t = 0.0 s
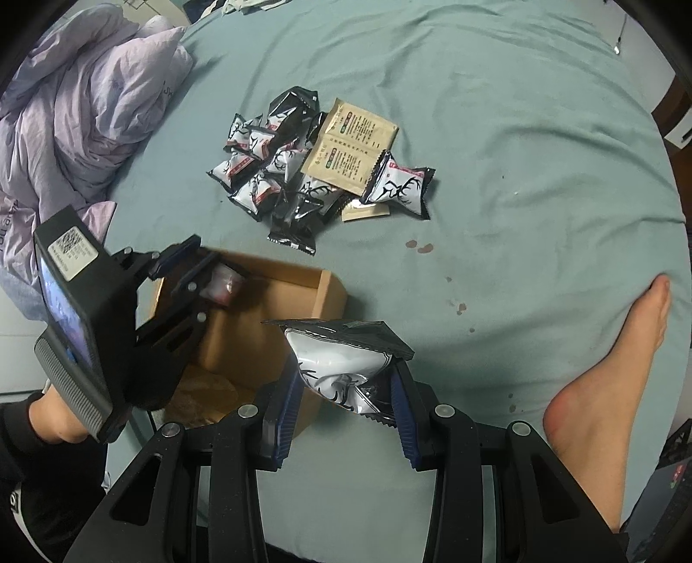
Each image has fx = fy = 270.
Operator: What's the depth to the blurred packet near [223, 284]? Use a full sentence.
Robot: The distance from the camera to the blurred packet near [223, 284] is 22.2 cm.
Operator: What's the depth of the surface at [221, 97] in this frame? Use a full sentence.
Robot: The image puts the surface at [221, 97] at a depth of 32.3 cm.
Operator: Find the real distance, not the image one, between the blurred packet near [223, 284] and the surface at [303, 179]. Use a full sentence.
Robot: As the crow flies, the blurred packet near [223, 284] to the surface at [303, 179] is 12.4 cm.
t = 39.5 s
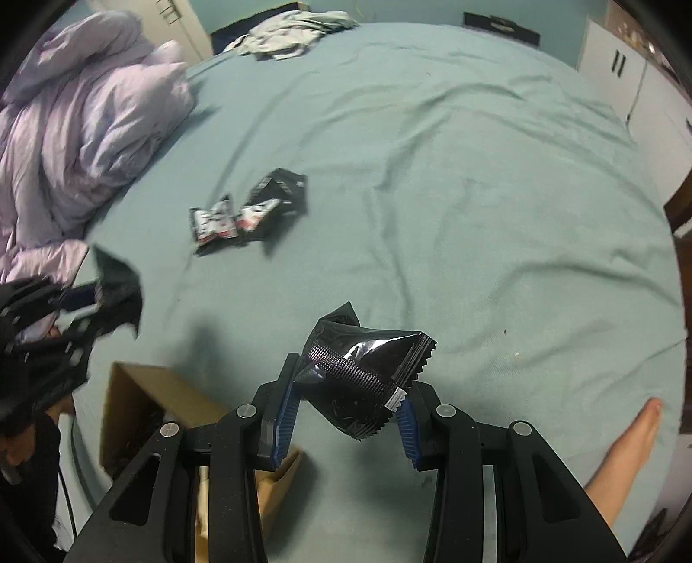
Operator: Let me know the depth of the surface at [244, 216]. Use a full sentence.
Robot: Relative to the camera, the surface at [244, 216] sits at a depth of 24.0 cm.
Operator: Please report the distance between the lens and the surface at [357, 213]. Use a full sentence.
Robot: The image puts the surface at [357, 213] at a depth of 25.6 cm.
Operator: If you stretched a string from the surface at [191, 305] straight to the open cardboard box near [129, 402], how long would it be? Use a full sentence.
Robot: Measured point to point, the surface at [191, 305] and the open cardboard box near [129, 402] are 12.8 cm apart.
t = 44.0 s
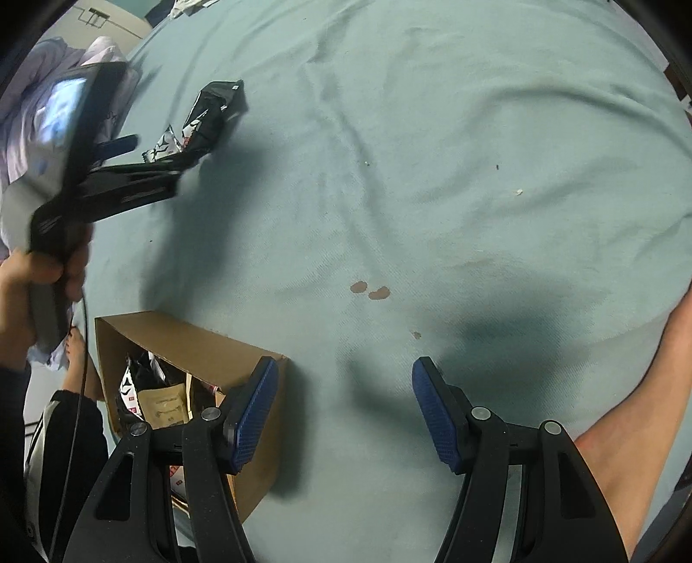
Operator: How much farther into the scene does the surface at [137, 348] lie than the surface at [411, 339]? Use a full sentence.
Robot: The depth of the surface at [137, 348] exceeds that of the surface at [411, 339] by 3.2 cm.
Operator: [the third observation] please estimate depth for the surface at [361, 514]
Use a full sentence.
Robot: The scene depth at the surface at [361, 514] is 18.6 cm.
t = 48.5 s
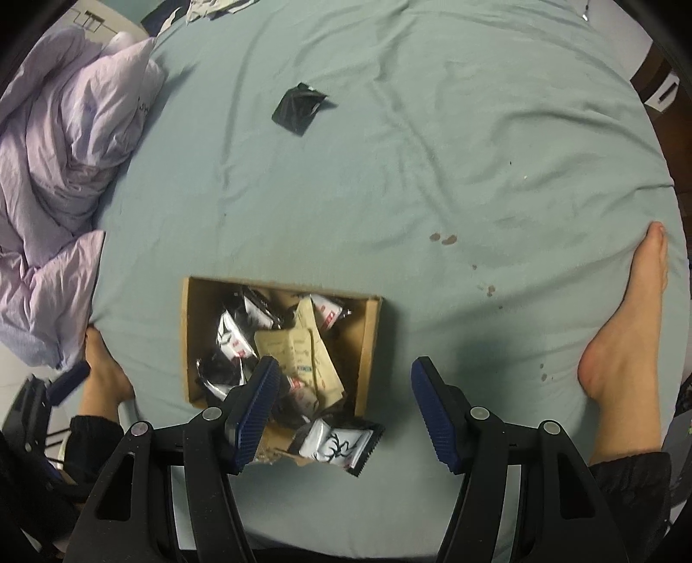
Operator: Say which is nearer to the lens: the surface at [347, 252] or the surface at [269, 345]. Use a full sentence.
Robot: When the surface at [347, 252] and the surface at [269, 345] are compared by distance to the camera, the closer is the surface at [269, 345].
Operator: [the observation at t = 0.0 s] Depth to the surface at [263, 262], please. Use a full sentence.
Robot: The surface at [263, 262] lies at roughly 22.7 cm from the camera.
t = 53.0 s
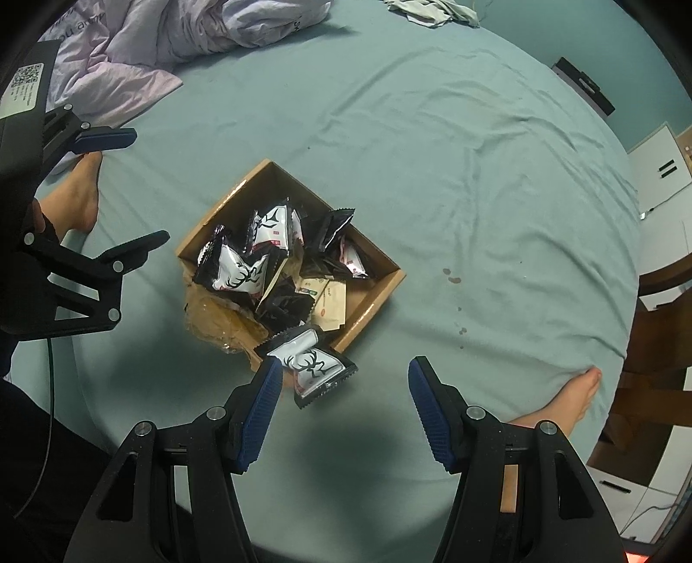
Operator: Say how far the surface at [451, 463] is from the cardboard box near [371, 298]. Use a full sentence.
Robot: As the crow flies, the surface at [451, 463] to the cardboard box near [371, 298] is 15.6 cm.
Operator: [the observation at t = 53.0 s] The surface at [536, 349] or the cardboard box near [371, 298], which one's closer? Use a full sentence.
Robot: When the cardboard box near [371, 298] and the surface at [536, 349] are compared by distance to the camera, the closer is the cardboard box near [371, 298].
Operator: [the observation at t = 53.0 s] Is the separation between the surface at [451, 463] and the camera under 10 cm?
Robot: yes
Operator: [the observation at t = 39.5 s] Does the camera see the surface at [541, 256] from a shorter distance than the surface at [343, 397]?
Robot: no
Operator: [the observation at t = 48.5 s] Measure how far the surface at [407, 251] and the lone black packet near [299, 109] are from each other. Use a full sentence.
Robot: The estimated distance from the lone black packet near [299, 109] to the surface at [407, 251] is 18.9 cm.
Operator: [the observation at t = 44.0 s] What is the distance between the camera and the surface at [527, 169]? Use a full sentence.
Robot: From where the picture was taken, the surface at [527, 169] is about 13.8 cm away.
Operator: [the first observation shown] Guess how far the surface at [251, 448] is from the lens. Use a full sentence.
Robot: Relative to the camera, the surface at [251, 448] sits at a depth of 6.5 cm.
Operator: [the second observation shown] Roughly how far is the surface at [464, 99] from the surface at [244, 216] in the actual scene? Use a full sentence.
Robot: The surface at [464, 99] and the surface at [244, 216] sit about 35.2 cm from each other.
